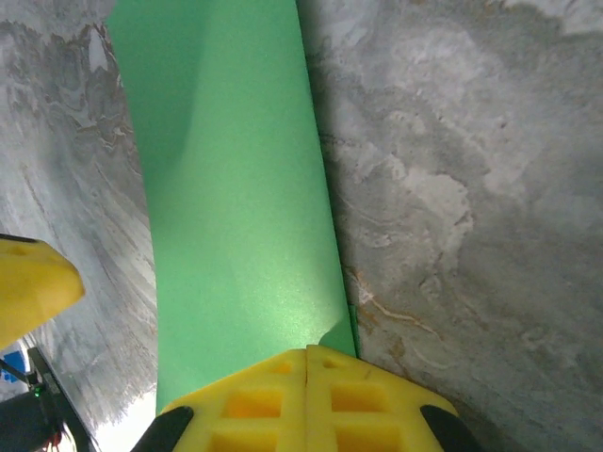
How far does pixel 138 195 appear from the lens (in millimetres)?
155

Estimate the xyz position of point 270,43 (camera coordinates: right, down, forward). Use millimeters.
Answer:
(-7, -42, 85)

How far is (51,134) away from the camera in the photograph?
0.236 m

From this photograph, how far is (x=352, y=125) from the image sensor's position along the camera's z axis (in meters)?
0.075

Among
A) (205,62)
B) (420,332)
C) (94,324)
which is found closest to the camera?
(420,332)

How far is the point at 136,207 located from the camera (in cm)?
16.0

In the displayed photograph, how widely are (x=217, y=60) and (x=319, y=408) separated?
0.089m

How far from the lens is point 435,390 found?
7.2 centimetres

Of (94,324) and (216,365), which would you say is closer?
(216,365)

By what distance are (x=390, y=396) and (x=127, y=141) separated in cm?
14.2

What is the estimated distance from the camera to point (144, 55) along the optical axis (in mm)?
129

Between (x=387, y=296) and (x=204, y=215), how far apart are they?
0.068 meters

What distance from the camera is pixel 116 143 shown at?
163 mm

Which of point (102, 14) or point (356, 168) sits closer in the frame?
point (356, 168)

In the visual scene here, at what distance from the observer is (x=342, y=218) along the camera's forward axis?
8.1 centimetres

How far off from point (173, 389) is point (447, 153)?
0.499 ft

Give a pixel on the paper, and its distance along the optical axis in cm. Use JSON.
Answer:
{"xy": [236, 188], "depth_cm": 10.5}

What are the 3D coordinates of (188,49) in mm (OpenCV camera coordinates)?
(-34, -53, 109)
